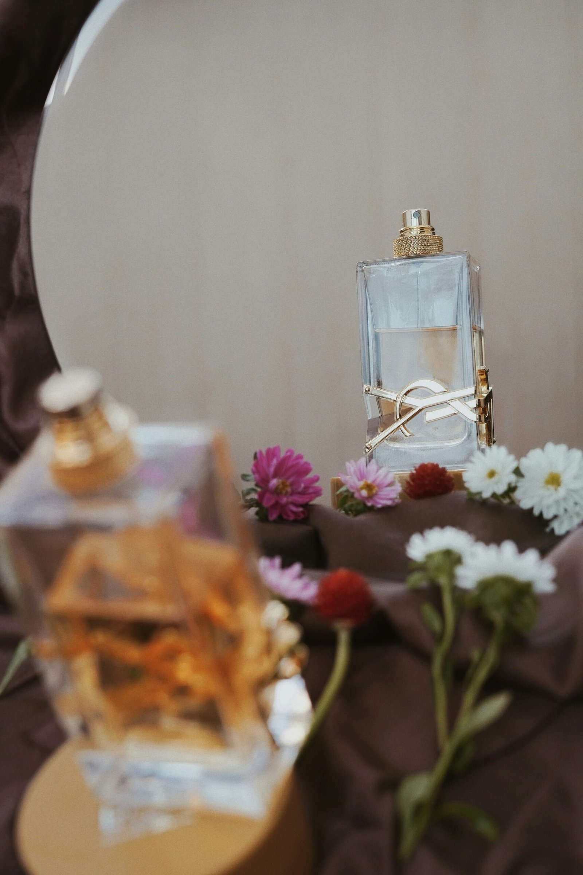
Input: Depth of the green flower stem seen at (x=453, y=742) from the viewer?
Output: Close to 362mm.
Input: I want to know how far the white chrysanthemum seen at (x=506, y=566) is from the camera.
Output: Approximately 389mm.
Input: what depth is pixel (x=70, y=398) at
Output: About 308mm.
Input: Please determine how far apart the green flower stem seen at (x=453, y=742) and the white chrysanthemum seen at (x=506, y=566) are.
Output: Around 63mm.
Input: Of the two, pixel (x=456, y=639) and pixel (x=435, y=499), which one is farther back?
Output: Probably pixel (x=435, y=499).
